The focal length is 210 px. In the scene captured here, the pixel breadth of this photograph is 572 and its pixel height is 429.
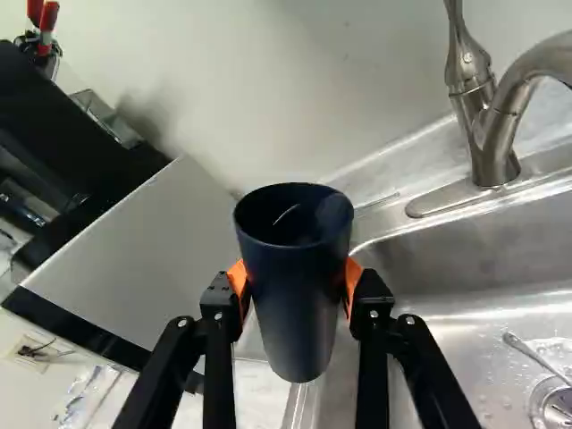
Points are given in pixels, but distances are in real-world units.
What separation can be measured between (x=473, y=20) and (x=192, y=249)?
57.8 cm

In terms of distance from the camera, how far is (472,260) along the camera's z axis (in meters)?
0.355

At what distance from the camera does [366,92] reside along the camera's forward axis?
37.6cm

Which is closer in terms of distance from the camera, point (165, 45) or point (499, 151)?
point (499, 151)

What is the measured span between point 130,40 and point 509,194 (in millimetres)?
712

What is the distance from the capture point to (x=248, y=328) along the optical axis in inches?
17.13

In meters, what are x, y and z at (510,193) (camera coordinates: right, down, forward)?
(0.298, -0.040, 0.287)

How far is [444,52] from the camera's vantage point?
315 mm

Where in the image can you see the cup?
(296,295)

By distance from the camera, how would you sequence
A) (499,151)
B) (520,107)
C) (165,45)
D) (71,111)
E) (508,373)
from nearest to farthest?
(520,107) < (499,151) < (508,373) < (71,111) < (165,45)

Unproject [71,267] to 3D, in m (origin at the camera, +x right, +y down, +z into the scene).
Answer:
(-0.299, 0.061, 0.281)

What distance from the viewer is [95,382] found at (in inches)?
29.19

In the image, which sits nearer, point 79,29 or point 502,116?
point 502,116

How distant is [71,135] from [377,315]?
0.518 metres

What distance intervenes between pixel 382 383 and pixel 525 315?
1.460ft

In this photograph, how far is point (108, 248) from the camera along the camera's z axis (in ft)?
1.041

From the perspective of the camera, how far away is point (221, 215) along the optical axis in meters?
0.495

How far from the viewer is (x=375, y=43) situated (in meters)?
0.329
